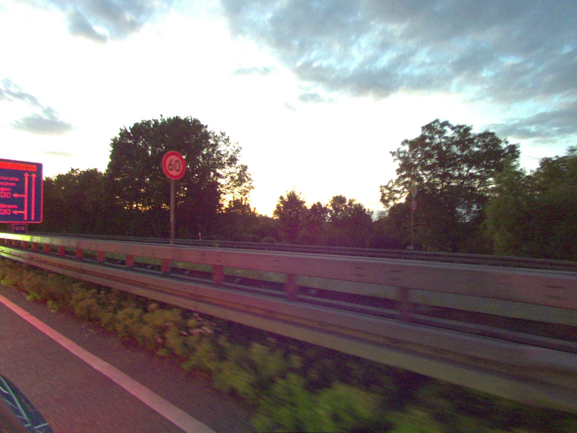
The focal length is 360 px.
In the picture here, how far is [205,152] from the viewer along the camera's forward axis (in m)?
35.1

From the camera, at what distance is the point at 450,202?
28.5 meters

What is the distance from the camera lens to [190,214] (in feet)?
107

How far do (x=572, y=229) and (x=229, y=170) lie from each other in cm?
2686

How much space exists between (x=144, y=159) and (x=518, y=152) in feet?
104

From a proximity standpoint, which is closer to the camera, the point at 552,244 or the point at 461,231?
the point at 552,244

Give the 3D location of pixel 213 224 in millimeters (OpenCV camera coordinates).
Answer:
(-6797, 704, 33027)

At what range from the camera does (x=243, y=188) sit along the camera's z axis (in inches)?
1427

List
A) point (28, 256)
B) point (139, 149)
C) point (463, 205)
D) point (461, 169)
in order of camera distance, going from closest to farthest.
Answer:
1. point (28, 256)
2. point (463, 205)
3. point (461, 169)
4. point (139, 149)

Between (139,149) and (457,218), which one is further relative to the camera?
(139,149)

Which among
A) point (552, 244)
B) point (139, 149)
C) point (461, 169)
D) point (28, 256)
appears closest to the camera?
point (28, 256)

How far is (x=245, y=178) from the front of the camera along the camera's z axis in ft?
111

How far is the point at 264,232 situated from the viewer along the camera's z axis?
2322 inches

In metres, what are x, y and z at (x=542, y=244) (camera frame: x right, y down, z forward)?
(10.85, 1.14, 15.10)

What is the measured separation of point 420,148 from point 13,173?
97.7 ft

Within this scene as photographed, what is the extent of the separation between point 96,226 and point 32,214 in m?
28.4

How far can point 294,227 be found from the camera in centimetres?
3873

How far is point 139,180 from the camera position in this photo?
33.7 metres

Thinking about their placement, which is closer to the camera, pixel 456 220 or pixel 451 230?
pixel 456 220

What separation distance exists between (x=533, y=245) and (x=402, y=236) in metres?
18.6

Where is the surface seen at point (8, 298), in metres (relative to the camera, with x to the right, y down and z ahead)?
(-5.70, 1.63, 7.48)

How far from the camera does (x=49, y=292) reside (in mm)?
6890

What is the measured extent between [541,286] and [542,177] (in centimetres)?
4168
